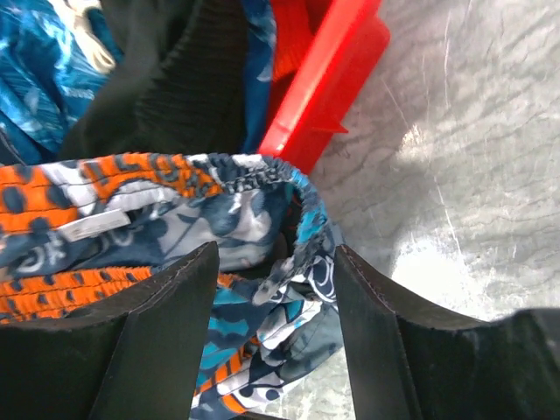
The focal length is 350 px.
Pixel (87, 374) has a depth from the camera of 56 mm.
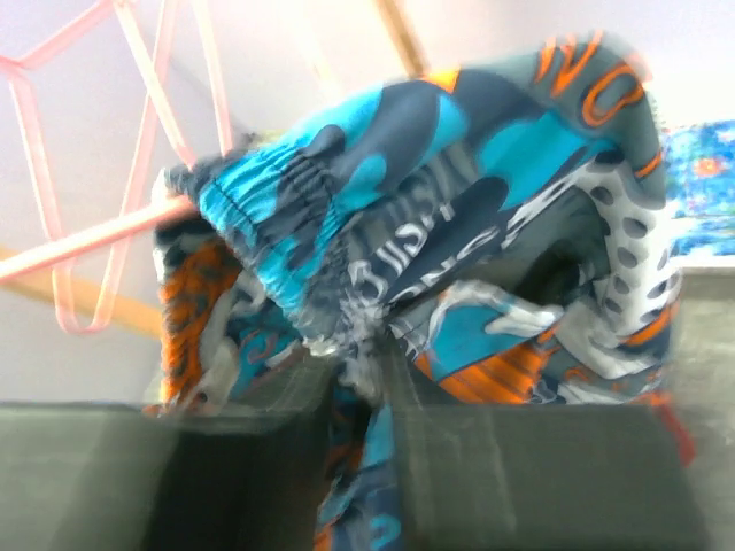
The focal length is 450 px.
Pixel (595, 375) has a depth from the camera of 180 mm.
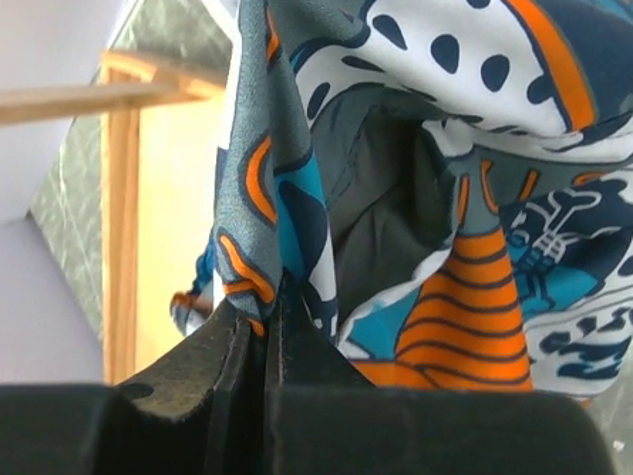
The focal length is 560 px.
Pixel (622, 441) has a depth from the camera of 457 mm.
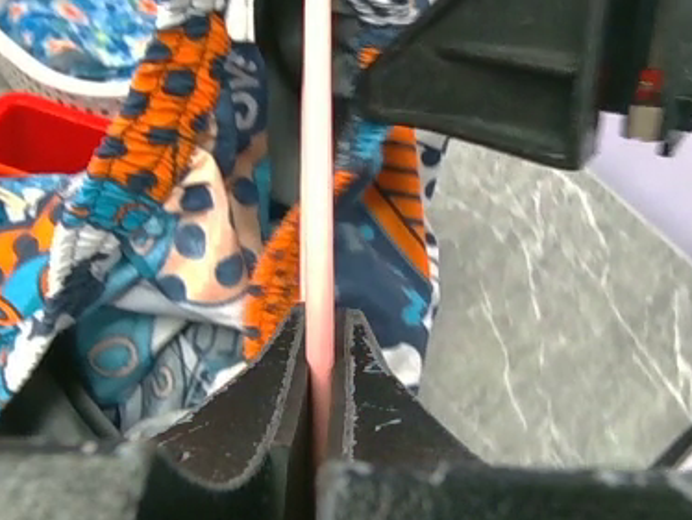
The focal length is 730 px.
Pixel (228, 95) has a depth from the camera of 217 mm.
